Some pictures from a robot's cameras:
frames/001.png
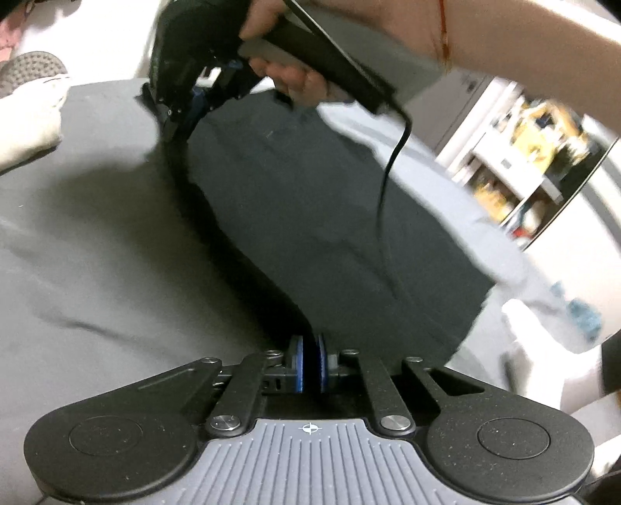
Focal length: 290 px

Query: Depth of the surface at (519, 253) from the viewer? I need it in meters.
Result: 0.594 meters
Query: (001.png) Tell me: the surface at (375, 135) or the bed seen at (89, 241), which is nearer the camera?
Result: the bed seen at (89, 241)
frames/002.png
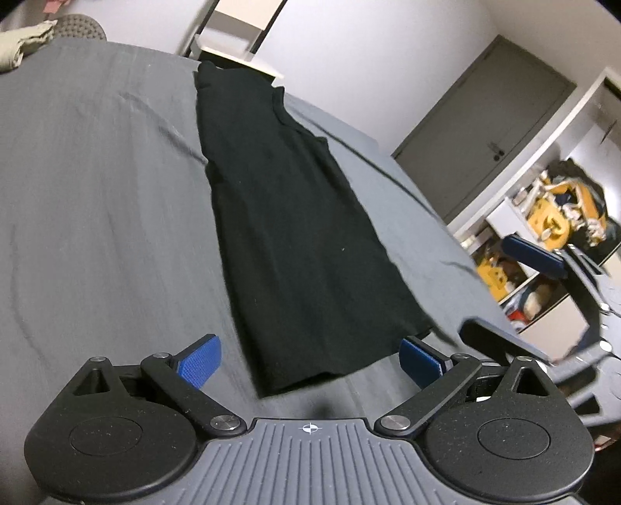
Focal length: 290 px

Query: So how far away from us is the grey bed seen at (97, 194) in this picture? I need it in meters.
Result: 0.164 meters
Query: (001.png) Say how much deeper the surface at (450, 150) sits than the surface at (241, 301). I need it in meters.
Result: 1.803 meters
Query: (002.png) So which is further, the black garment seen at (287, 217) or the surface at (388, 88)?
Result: the surface at (388, 88)
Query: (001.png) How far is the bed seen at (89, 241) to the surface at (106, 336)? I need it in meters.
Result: 0.078 meters
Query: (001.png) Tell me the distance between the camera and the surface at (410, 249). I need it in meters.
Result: 0.316 meters
